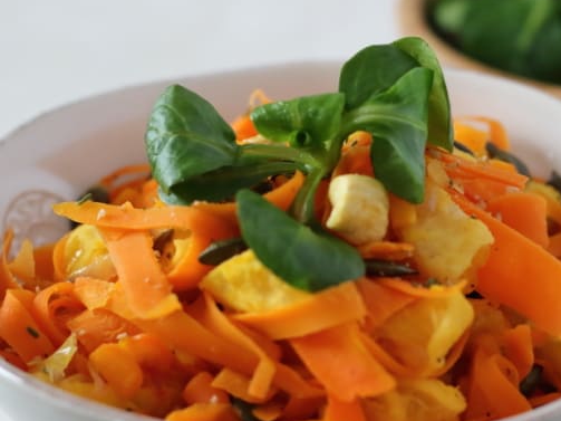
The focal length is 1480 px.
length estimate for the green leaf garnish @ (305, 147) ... 2.5 inches.
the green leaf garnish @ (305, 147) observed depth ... 12.5 inches.
